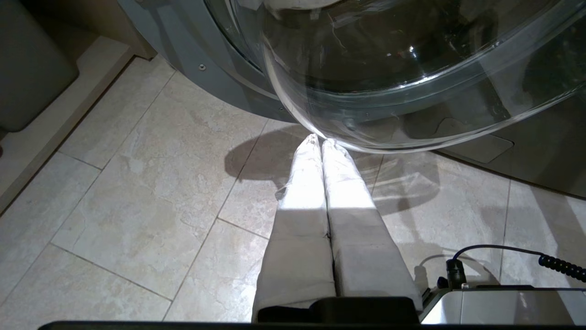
From the viewpoint of this photo, the spot at (x=21, y=72) is 30.2 inches away.
The nearer to the camera, of the spot at (x=159, y=155) and the spot at (x=151, y=255), is the spot at (x=151, y=255).
The spot at (x=57, y=256) is at a depth of 30.1 inches.
The estimated distance from the spot at (x=472, y=146) to the spot at (x=5, y=282) is 48.7 inches.
The spot at (x=71, y=294) is at a depth of 28.6 inches.
Relative to the camera, the spot at (x=5, y=282) sits at a depth of 29.4 inches.
The spot at (x=21, y=72) lies at a distance from the spot at (x=71, y=294) of about 23.2 inches.
